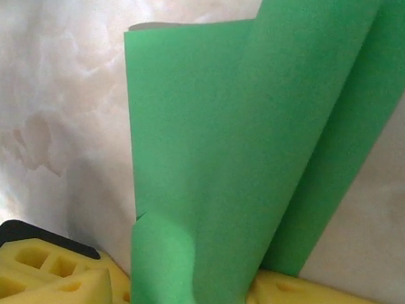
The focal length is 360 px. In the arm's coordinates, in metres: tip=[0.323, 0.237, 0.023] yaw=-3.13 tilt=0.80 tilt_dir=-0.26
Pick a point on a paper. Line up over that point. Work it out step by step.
Paper: pixel (251, 158)
Spot straight below the gripper: (186, 283)
Error right in the image ≈ 0.019 m
Error up in the image ≈ 0.039 m
Image right, in the arm's axes = (cos(yaw), sin(yaw)) = (cos(-3.13), sin(-3.13)) = (-1.000, -0.012)
Image up, in the arm's axes = (-sin(yaw), cos(yaw)) = (0.012, -1.000)
Move = error right × image right + error up × image up = 0.019 × (-1.000, -0.012) + 0.039 × (0.012, -1.000) = (-0.019, -0.039) m
Goal = tip + move = (0.323, 0.237) + (-0.019, -0.039) = (0.304, 0.198) m
Distance to move = √((-0.019)² + (-0.039)²) = 0.043 m
Lined up before moving (within 0.02 m)? 0.043 ≥ 0.02, so no
